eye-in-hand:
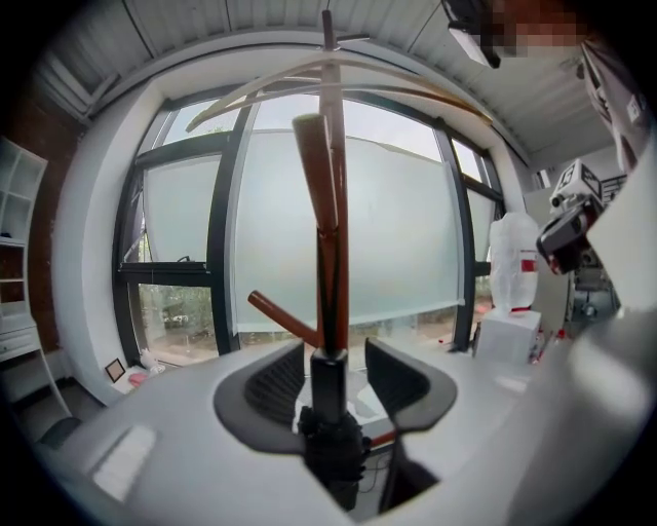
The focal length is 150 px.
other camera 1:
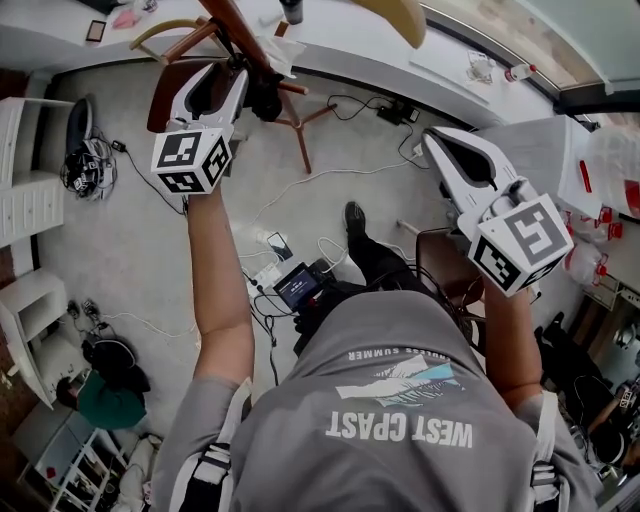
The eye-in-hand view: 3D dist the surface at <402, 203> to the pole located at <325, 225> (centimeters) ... 106
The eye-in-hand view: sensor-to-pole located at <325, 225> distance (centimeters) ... 13
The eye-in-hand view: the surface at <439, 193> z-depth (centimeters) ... 107
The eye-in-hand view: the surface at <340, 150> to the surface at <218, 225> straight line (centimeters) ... 77
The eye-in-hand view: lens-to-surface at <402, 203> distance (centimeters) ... 99
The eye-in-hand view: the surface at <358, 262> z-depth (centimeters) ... 91
